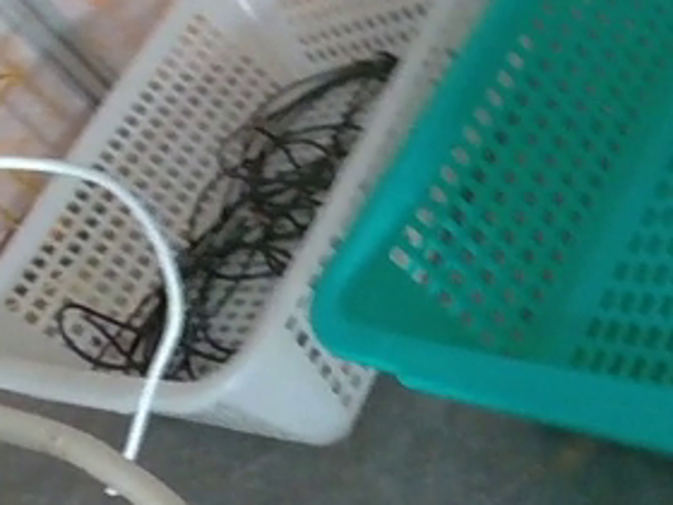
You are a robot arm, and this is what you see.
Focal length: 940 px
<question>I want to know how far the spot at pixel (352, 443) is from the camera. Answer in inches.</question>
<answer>17.6 in</answer>
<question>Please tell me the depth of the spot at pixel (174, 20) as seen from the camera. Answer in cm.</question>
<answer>63.6 cm</answer>
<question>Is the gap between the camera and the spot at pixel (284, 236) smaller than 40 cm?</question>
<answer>No</answer>
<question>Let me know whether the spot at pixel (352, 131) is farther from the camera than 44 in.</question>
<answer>No</answer>
